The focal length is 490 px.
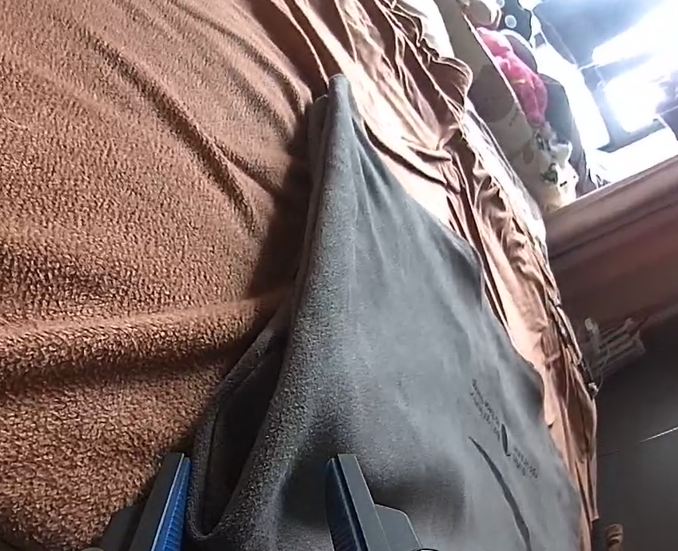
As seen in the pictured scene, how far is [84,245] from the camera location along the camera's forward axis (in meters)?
0.113

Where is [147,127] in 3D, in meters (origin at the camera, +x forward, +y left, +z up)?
(0.169, 0.069, 0.057)

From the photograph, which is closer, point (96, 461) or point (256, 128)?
point (96, 461)

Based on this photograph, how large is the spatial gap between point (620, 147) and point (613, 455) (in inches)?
69.53

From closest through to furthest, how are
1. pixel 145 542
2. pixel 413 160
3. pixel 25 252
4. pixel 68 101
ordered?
pixel 145 542 < pixel 25 252 < pixel 68 101 < pixel 413 160

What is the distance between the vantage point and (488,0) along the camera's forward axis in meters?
1.518

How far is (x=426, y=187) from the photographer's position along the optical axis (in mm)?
568

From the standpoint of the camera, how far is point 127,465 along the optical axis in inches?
3.82

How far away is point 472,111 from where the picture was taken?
1.470 m

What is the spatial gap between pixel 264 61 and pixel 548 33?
7.098 ft

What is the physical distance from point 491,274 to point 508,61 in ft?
4.893

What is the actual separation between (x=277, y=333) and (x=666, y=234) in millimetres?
2154

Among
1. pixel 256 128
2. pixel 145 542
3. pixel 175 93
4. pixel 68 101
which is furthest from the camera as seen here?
pixel 256 128

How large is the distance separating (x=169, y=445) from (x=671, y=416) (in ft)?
7.400

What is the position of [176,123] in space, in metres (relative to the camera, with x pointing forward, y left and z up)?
(0.185, 0.063, 0.063)

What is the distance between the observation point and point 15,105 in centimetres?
11.3

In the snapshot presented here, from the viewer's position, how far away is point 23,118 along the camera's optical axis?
0.114 m

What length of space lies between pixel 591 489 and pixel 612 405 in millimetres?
1275

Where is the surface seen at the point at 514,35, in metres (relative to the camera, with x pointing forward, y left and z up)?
(1.899, -0.805, 1.063)

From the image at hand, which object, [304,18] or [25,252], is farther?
[304,18]

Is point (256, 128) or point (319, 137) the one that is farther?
point (319, 137)

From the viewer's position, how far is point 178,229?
15.3 cm

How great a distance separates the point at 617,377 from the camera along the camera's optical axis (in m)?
2.026
